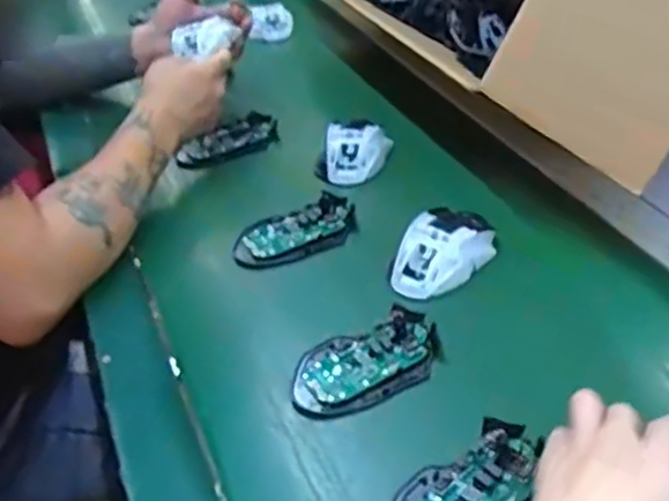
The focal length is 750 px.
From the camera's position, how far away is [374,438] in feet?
1.696

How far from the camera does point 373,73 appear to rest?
1110 millimetres

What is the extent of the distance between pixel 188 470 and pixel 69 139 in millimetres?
518

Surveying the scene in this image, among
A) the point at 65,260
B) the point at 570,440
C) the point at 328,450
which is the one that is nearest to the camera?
the point at 570,440

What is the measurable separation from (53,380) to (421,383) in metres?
0.447

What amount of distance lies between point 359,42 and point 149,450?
746mm

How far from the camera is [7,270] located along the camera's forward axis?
2.062 ft

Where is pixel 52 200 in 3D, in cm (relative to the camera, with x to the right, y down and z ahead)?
(-22.9, -4.1, 66.0)

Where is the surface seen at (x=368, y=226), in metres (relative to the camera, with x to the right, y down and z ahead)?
(0.033, -0.023, 0.719)

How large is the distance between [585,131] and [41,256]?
0.456 m

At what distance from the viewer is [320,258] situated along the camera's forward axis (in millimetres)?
688

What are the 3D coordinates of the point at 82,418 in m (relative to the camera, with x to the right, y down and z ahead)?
(-0.255, 0.173, 0.818)

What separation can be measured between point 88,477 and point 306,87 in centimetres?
62.4

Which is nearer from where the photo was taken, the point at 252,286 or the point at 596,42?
the point at 596,42

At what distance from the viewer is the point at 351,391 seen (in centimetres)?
54.8

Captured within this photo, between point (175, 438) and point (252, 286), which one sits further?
point (252, 286)

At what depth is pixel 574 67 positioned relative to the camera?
608 millimetres

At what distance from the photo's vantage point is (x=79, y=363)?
828mm

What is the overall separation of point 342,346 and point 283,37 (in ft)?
2.238

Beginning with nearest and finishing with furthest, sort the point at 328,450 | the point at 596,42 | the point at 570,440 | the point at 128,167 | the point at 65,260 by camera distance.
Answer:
the point at 570,440 < the point at 328,450 < the point at 596,42 < the point at 65,260 < the point at 128,167

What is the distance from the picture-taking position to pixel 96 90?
1007 mm

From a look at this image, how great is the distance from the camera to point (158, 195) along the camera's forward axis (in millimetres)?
815
